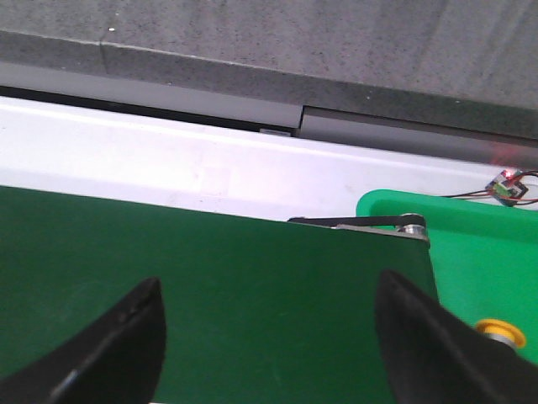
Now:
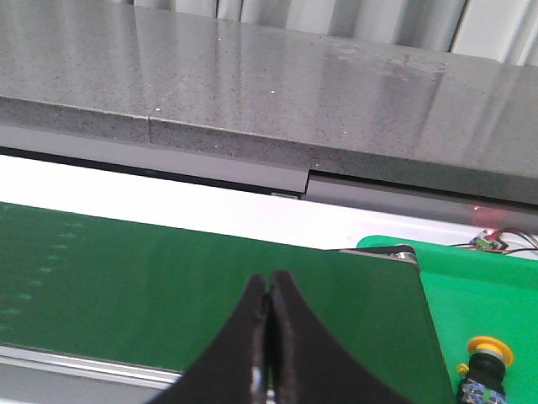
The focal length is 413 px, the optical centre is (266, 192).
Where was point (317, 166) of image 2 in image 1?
[313, 101]
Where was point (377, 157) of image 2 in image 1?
[386, 91]
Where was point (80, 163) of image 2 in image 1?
[30, 96]
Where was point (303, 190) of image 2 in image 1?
[296, 126]
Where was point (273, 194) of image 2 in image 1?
[262, 131]
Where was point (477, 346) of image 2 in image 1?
[485, 329]
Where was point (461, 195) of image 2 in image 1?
[483, 131]
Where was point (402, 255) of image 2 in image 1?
[410, 228]
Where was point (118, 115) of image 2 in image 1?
[61, 40]
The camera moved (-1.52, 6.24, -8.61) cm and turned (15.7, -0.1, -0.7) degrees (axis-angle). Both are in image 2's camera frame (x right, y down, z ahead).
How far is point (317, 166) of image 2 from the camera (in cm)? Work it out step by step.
Match in image 1: (313, 101)
Lens distortion: small
Corrected for the turn = (313, 101) rotated by (-15.7, 0.1, 0.7) degrees = (313, 216)
Parallax in y = 216 - 166 = 50 px
Pixels from centre = 216 - 192 = 24 px
Depth = (focal length * move down - pixels from centre * move ahead) / parallax = (413 * 6.24 - 24 * (-8.61)) / 50 = (2577.12 - (-206.64)) / 50 = 2783.76 / 50 = 55.7 cm
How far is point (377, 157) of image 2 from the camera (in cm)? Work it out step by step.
Match in image 1: (386, 91)
Lens distortion: small
Corrected for the turn = (386, 91) rotated by (-15.7, 0.1, 0.7) degrees = (384, 208)
Parallax in y = 208 - 157 = 51 px
Pixels from centre = 208 - 192 = 16 px
Depth = (focal length * move down - pixels from centre * move ahead) / parallax = (413 * 6.24 - 16 * (-8.61)) / 51 = (2577.12 - (-137.76)) / 51 = 2714.88 / 51 = 53.2 cm
